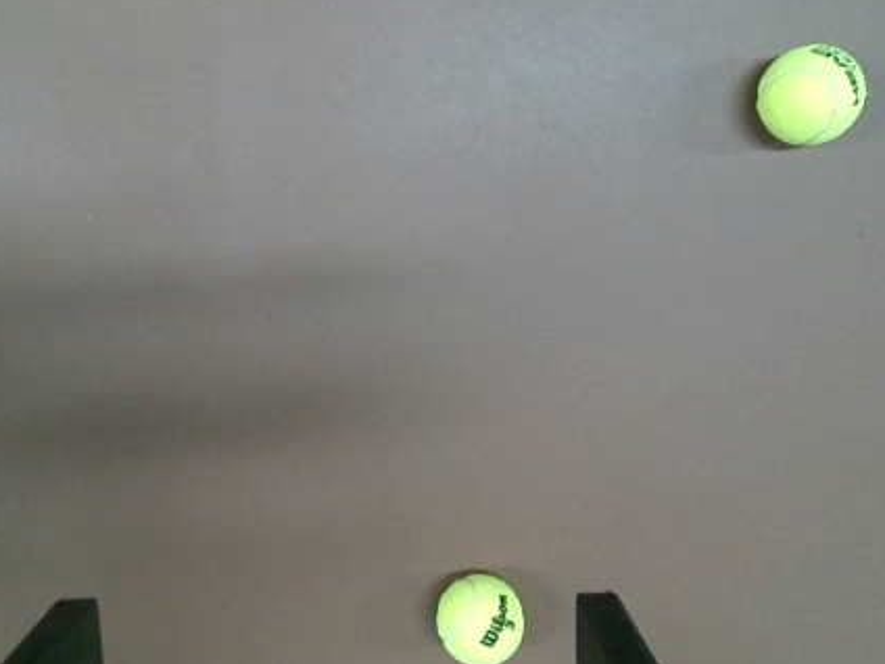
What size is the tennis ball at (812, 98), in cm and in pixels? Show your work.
True span ≈ 6.7 cm
Edge pixels: (789, 51), (833, 139)
Apparent span = √((833 − 789)² + (139 − 51)²) = 98 px
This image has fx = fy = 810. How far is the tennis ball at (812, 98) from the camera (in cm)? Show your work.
Depth = focal length × true span / apparent span = 810 × 6.7 / 98 = 55.4 cm
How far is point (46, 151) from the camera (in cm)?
60.2
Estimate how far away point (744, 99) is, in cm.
58.4
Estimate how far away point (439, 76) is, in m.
0.585
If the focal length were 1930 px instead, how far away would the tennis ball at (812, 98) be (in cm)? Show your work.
Depth = focal length × true span / apparent span = 1930 × 6.7 / 98 = 131.9 cm
